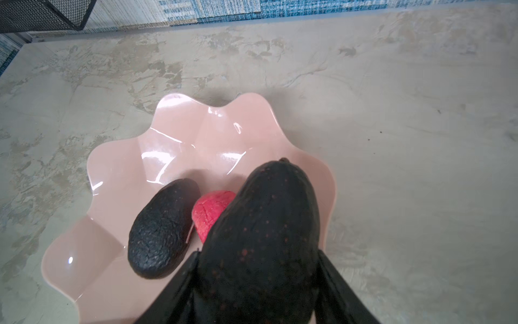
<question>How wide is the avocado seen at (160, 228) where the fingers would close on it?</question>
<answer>50 mm</answer>
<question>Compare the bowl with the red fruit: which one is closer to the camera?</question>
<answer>The red fruit</answer>
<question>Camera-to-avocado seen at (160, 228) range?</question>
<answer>163 mm</answer>
